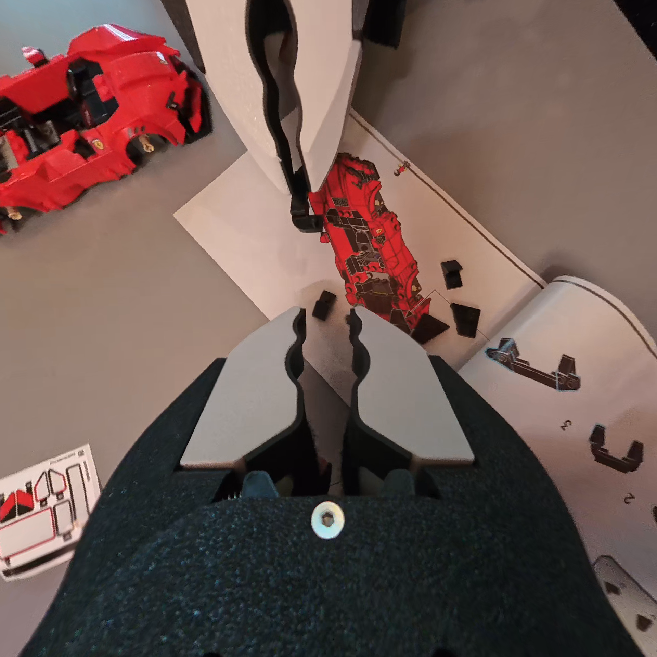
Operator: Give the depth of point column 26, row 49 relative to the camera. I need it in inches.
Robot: Point column 26, row 49 sits about 6 inches away.
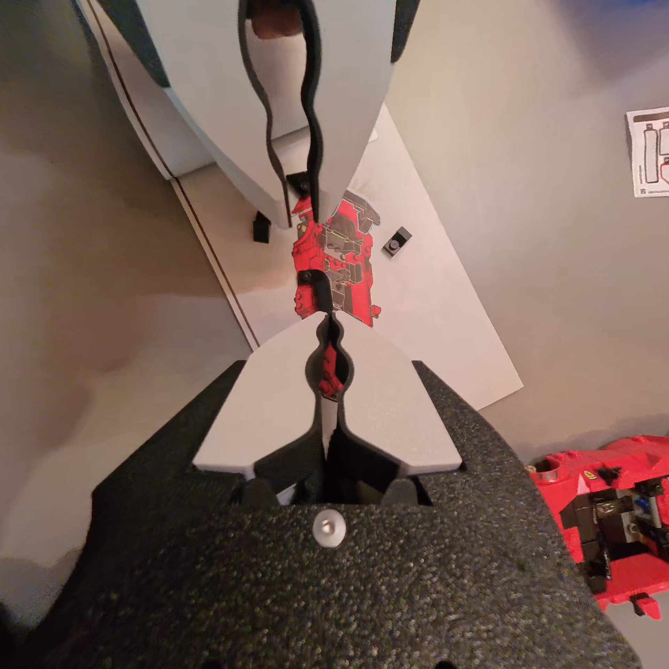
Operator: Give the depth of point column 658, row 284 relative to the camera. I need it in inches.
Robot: Point column 658, row 284 sits about 7 inches away.
